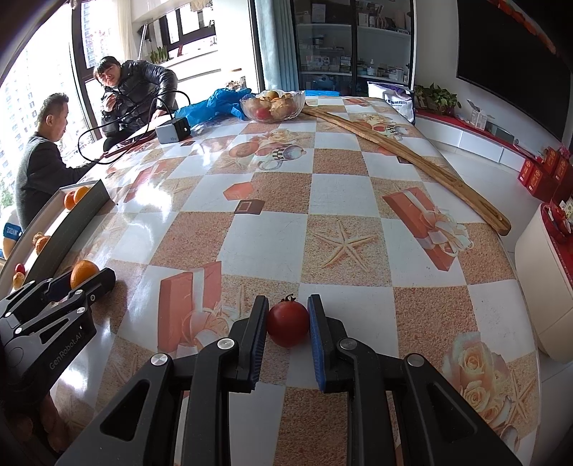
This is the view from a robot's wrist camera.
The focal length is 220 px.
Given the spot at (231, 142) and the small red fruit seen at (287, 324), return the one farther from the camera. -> spot at (231, 142)
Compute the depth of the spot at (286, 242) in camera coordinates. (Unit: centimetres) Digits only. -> 16.3
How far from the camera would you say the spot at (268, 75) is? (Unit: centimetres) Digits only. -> 114.7
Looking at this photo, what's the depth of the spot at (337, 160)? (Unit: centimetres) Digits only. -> 24.0
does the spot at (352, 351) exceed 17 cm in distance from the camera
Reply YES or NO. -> NO
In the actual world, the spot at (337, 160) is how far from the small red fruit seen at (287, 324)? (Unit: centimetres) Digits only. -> 20.3
